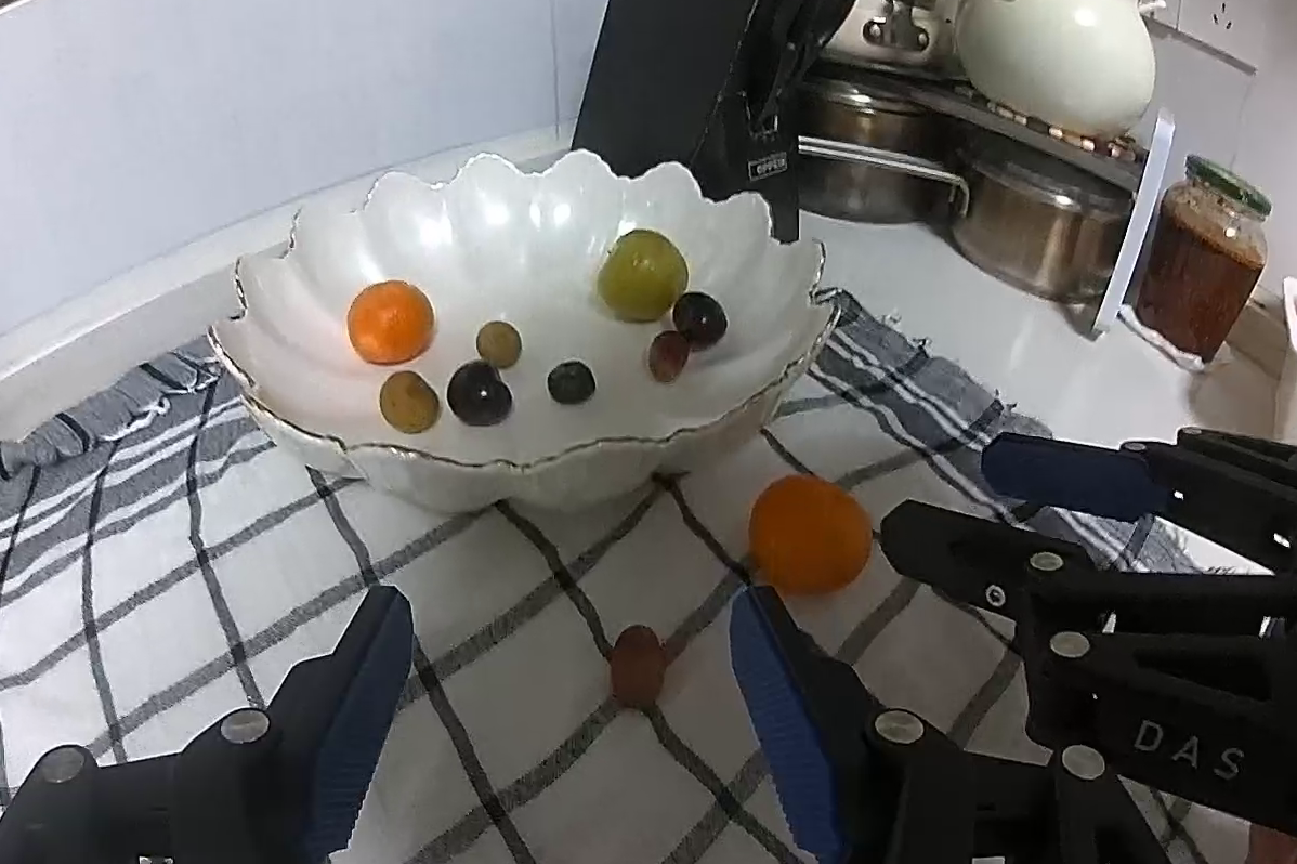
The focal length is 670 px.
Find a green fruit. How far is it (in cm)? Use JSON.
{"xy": [641, 279], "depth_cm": 33.6}
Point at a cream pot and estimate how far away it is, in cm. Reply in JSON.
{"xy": [1050, 26], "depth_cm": 27.6}
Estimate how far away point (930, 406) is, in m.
0.311
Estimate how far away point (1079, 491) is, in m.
0.141
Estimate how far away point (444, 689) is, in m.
0.209
